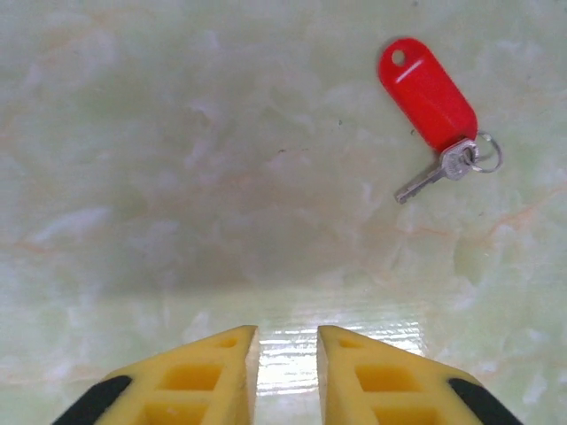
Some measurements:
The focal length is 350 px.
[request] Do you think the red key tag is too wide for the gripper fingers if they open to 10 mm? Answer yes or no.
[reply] Yes.
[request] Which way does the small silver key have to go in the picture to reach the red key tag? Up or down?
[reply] Up.
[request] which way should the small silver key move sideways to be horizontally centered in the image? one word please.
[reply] Left.
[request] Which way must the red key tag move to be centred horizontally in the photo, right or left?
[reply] Left.
